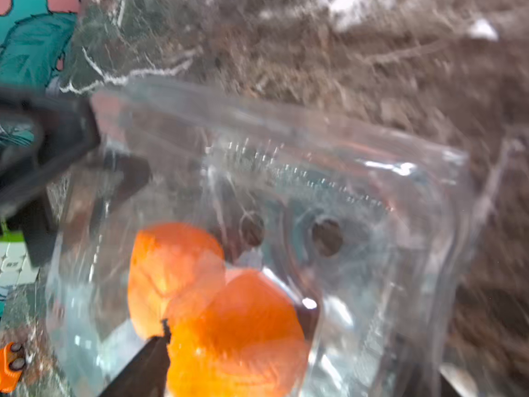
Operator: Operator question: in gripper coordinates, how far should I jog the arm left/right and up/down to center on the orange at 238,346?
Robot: left 1.5 centimetres, then down 2.1 centimetres
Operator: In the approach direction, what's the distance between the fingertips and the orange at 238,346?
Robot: 1.7 centimetres
